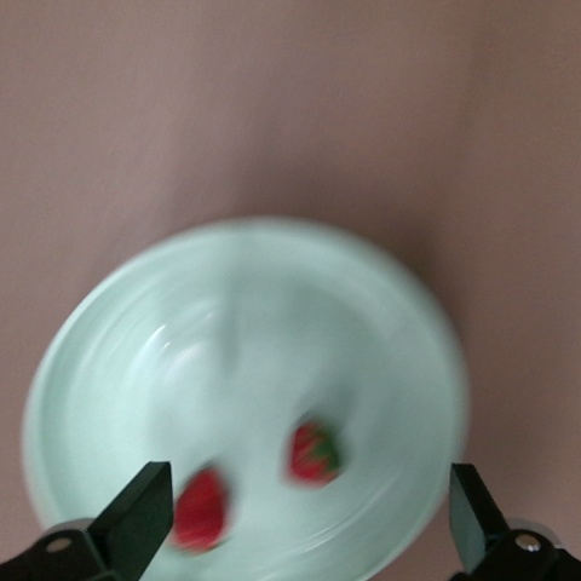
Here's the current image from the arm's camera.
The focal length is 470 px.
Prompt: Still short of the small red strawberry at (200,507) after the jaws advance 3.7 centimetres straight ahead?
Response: Yes

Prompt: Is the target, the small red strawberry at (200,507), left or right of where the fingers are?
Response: Left

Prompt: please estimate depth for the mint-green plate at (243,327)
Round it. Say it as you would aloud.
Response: Twenty-three centimetres

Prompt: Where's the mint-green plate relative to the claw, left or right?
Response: Left

